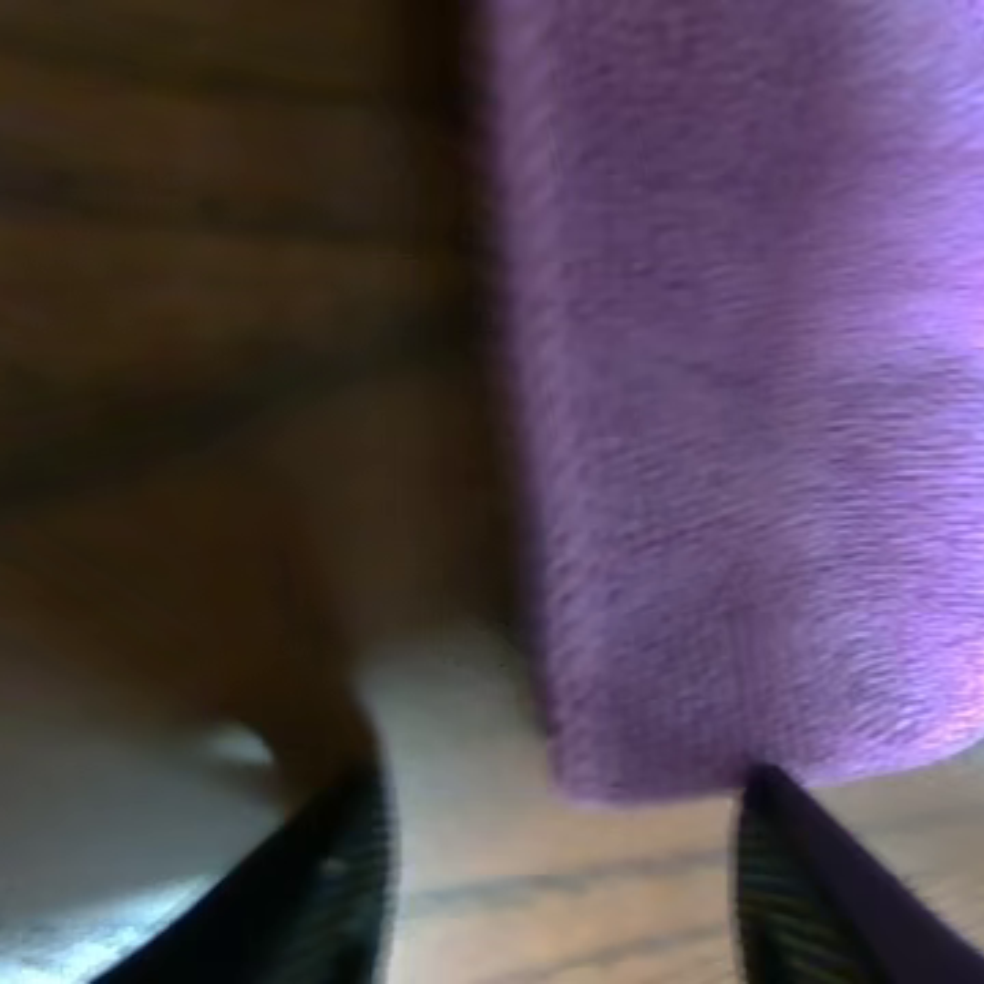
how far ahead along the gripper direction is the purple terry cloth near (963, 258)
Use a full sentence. Only counting the approach direction, the purple terry cloth near (963, 258) is forward of the fingertip plane by 29 millimetres.
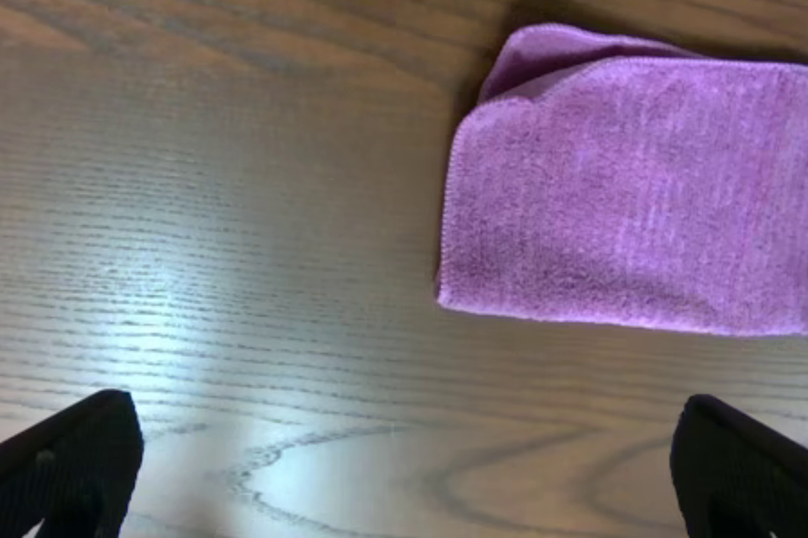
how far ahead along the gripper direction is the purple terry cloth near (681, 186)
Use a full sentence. Only counting the approach direction, the purple terry cloth near (681, 186) is forward of the fingertip plane by 217 millimetres.
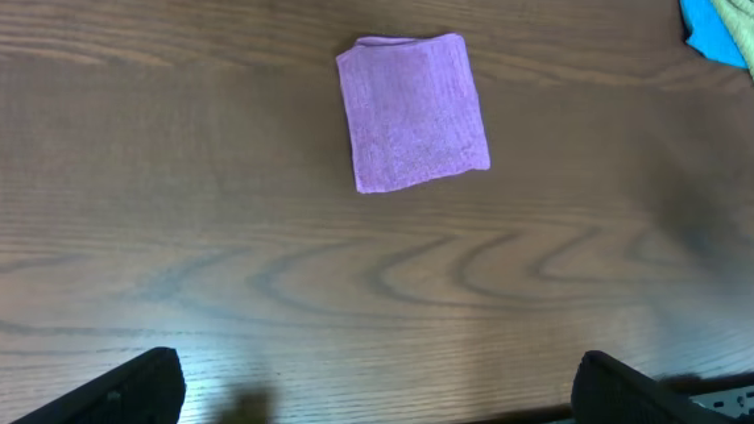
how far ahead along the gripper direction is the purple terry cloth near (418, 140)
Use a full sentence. Only counting the approach direction, the purple terry cloth near (418, 140) is forward of the fingertip plane by 370 millimetres.
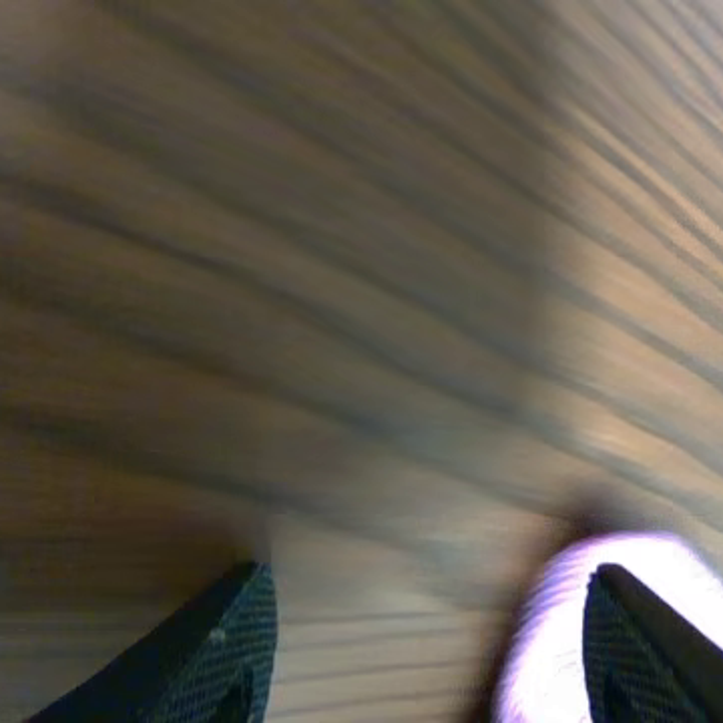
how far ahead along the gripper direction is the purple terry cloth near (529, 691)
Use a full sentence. Only counting the approach direction, the purple terry cloth near (529, 691) is forward of the fingertip plane by 22 millimetres.
